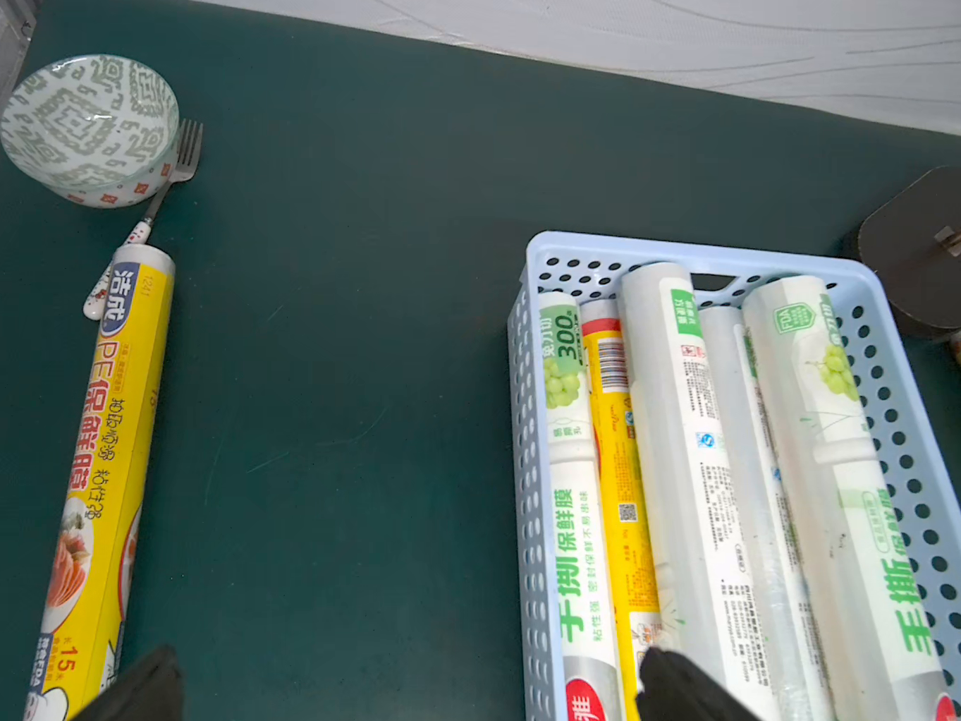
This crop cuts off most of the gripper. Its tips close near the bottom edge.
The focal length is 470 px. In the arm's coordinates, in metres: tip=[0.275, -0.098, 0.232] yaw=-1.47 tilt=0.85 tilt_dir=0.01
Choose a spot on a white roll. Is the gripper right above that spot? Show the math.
White roll: at (709, 615)
Going straight down, the gripper lands at: (384, 630)
Offset right in the image ≈ 0.167 m
Offset up in the image ≈ 0.007 m
Image right, in the arm's axes = (cos(yaw), sin(yaw)) = (cos(-1.47), sin(-1.47)) = (0.101, -0.995)
Image up, in the arm's axes = (-sin(yaw), cos(yaw)) = (0.995, 0.101)
Move = offset right * image right + offset up * image up = 0.167 * (0.101, -0.995) + 0.007 * (0.995, 0.101) = (0.024, -0.165) m
Target = tip + move = (0.275, -0.098) + (0.024, -0.165) = (0.299, -0.263) m
Length of the move = sqrt(0.024^2 + (-0.165)^2) = 0.167 m
Lined up (within 0.02 m)? 0.167 >= 0.02, so no
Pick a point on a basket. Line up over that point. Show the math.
Basket: at (577, 266)
Going straight down, the gripper lands at: (384, 630)
Offset right in the image ≈ 0.128 m
Offset up in the image ≈ 0.218 m
Image right, in the arm's axes = (cos(yaw), sin(yaw)) = (cos(-1.47), sin(-1.47)) = (0.101, -0.995)
Image up, in the arm's axes = (-sin(yaw), cos(yaw)) = (0.995, 0.101)
Move = offset right * image right + offset up * image up = 0.128 * (0.101, -0.995) + 0.218 * (0.995, 0.101) = (0.230, -0.105) m
Target = tip + move = (0.275, -0.098) + (0.230, -0.105) = (0.505, -0.203) m
Length of the move = sqrt(0.230^2 + (-0.105)^2) = 0.253 m
Lined up already (within 0.02 m)? 0.253 >= 0.02, so no
